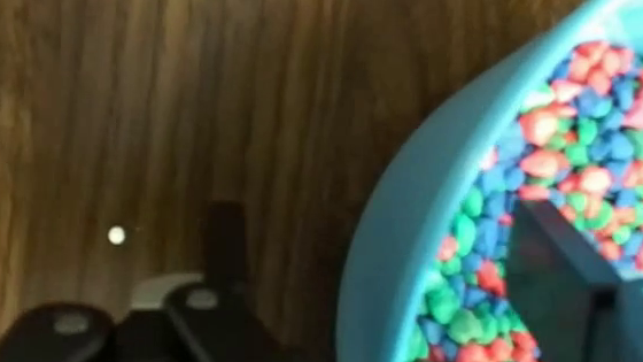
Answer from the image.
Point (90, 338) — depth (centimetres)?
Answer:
The camera is 11 cm from point (90, 338).
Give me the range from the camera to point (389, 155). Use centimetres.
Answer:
Roughly 20 cm from the viewpoint.
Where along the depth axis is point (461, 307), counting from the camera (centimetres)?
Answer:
19 cm, roughly.
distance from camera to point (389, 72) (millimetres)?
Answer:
Its depth is about 193 mm.
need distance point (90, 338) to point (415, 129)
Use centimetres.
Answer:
About 11 cm apart.
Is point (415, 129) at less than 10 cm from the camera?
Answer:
No
